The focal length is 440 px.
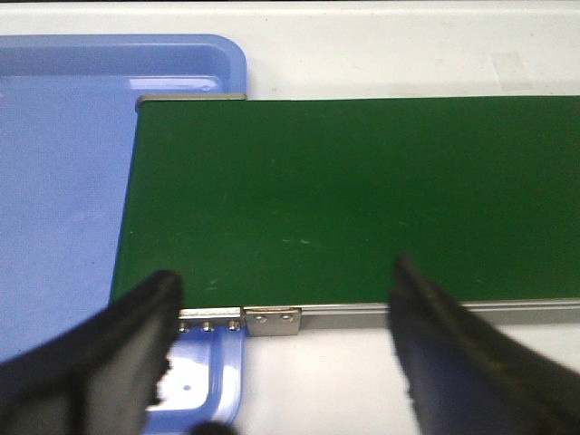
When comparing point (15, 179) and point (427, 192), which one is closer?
point (427, 192)

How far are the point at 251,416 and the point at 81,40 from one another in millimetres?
336

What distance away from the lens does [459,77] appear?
42.0 centimetres

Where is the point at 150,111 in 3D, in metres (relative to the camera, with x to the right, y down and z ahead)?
(-0.099, -0.060, 0.315)

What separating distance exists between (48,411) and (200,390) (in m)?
0.249

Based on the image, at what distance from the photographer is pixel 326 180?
0.293m

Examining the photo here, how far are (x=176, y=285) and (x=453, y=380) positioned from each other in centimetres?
6.5

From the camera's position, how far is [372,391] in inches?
11.63

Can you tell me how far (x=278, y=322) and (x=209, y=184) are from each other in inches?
3.86

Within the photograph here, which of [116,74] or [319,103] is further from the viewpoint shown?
[116,74]

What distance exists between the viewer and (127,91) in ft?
1.324

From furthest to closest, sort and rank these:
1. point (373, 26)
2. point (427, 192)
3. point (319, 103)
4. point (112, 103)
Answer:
point (373, 26), point (112, 103), point (319, 103), point (427, 192)

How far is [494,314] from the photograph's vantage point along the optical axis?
0.302 m

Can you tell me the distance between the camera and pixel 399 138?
0.308 meters

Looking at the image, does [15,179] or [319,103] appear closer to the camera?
[319,103]

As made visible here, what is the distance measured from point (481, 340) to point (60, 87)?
16.67 inches

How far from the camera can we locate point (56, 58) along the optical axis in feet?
1.302

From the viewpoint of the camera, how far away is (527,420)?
0.064m

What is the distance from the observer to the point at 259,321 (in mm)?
269

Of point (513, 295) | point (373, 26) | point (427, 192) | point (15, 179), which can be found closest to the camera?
point (513, 295)

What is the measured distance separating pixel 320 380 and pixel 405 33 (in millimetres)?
336

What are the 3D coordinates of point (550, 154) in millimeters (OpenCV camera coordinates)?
(176, -29, 303)

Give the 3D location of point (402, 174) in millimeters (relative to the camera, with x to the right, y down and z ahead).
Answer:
(75, -15, 296)
